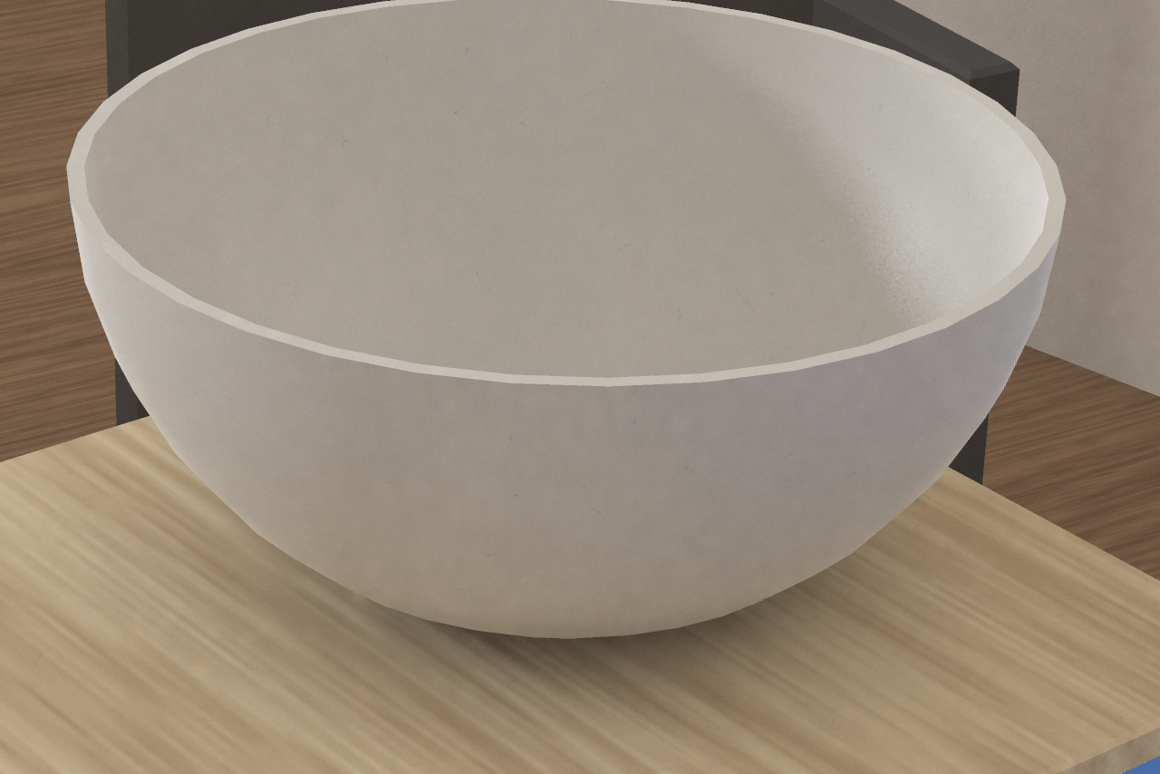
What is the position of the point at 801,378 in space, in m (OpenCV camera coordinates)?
(0.034, -0.001, 0.572)

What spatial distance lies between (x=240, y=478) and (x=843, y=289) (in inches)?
5.76

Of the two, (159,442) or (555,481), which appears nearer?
(555,481)

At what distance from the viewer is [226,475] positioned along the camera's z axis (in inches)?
23.88

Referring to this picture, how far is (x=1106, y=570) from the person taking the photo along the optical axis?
0.668 meters

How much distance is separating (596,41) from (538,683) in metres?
0.149

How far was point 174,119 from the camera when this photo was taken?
678 mm

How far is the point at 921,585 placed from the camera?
660mm

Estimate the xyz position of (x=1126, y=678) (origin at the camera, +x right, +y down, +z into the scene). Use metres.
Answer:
(0.094, 0.050, 0.633)

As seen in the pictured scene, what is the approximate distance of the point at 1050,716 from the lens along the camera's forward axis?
0.621 meters

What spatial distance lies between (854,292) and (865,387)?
0.389ft

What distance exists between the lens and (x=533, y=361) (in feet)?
2.341

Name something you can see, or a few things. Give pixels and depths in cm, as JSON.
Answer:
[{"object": "bowl", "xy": [562, 262], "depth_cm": 72.0}]

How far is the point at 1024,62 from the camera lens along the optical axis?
10.533 feet

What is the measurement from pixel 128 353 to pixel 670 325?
13.8cm

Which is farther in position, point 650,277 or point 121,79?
point 121,79

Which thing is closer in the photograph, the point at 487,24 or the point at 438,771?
the point at 438,771

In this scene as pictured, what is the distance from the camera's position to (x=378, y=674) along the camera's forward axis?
2.056ft
